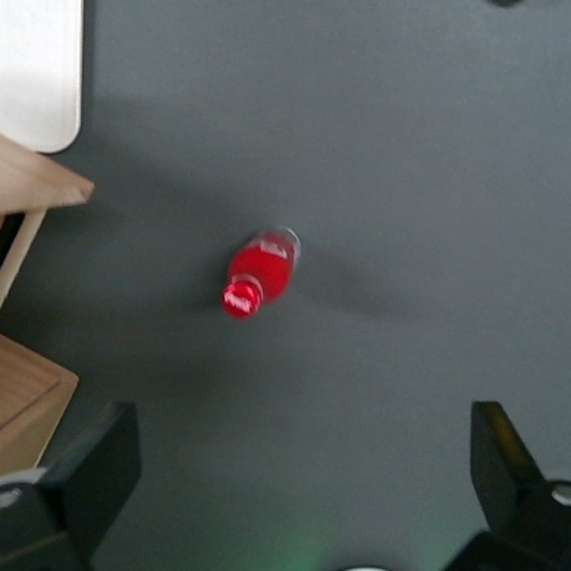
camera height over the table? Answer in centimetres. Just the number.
59.8
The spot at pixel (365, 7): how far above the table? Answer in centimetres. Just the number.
0.0
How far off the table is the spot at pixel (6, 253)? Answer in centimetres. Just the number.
23.6
